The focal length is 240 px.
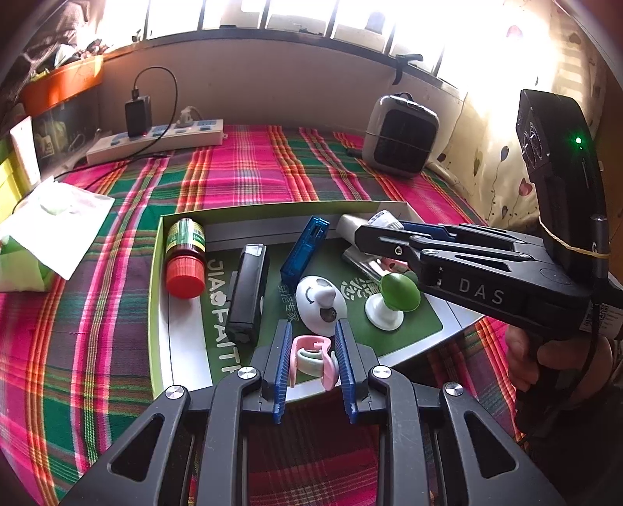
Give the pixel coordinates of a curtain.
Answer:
(498,156)

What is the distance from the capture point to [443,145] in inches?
19.99

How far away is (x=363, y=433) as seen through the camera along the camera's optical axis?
0.399 feet

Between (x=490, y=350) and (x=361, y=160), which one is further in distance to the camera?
(x=361, y=160)

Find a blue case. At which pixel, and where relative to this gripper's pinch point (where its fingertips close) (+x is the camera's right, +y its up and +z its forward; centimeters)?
[304,249], offset (-0.5, 4.6, 4.6)

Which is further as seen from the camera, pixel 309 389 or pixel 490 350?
pixel 490 350

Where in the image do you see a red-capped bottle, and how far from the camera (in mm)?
(185, 257), 145 mm

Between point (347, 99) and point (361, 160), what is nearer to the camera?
point (361, 160)

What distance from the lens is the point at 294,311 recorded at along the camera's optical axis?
0.558 ft

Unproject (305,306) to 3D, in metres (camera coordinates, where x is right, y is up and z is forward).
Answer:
(-0.003, -0.026, 0.150)

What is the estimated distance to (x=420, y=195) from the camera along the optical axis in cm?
35.7

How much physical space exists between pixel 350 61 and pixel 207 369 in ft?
1.917

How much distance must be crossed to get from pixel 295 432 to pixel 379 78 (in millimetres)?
622

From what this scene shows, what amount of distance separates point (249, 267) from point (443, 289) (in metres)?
0.116

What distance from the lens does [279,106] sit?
44.0cm

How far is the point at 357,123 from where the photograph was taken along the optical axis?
0.489 meters

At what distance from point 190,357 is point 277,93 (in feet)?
1.694

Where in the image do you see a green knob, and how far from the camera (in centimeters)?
(399, 290), 15.9 centimeters

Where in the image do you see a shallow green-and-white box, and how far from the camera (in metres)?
(156, 288), 0.127 metres

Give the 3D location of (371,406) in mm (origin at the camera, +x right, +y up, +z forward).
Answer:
(20, -46, 66)

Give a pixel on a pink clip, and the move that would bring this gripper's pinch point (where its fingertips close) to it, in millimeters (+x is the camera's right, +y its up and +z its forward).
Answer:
(312, 360), offset (1, -11, -21)

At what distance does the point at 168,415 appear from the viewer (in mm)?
52

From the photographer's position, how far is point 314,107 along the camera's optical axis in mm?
452
